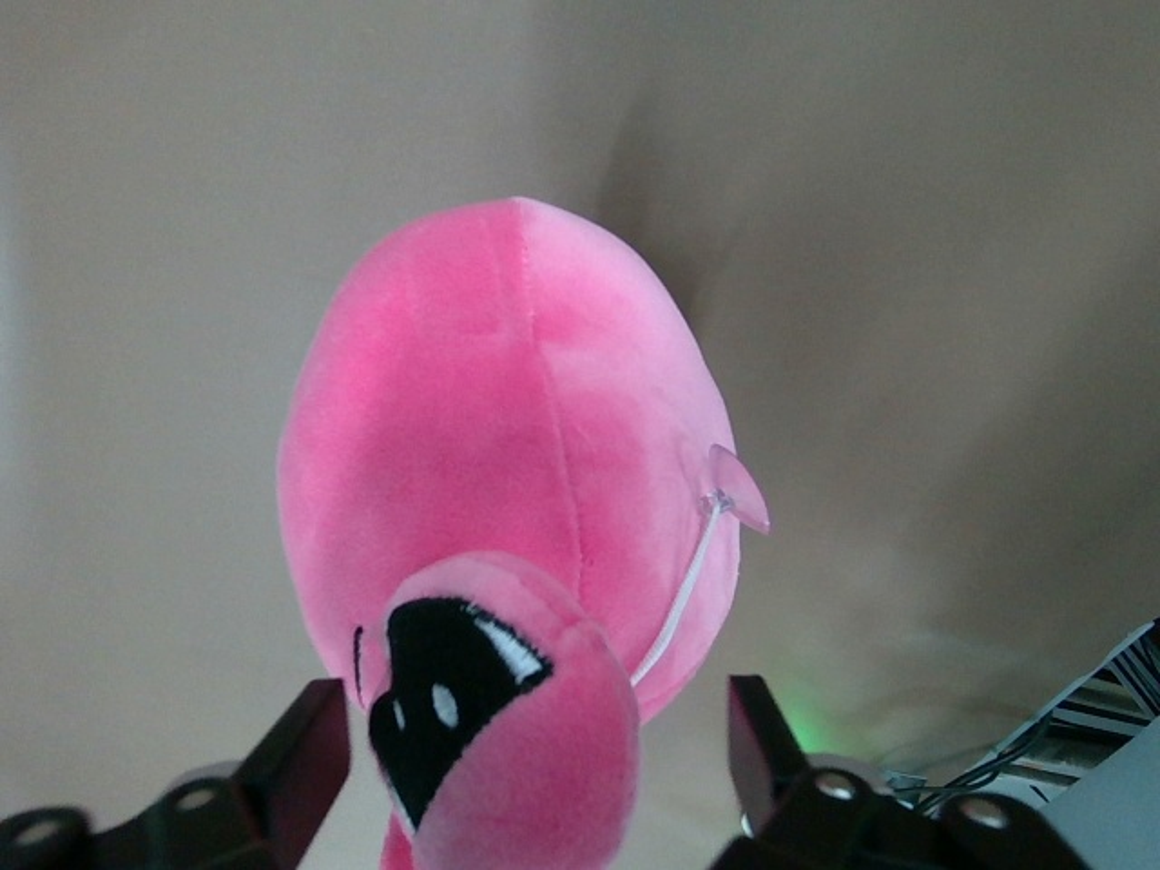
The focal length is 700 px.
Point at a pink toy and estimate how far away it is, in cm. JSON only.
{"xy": [513, 488], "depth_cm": 15.8}
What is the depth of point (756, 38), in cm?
41.7
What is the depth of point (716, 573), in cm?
20.0
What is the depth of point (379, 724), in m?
0.13
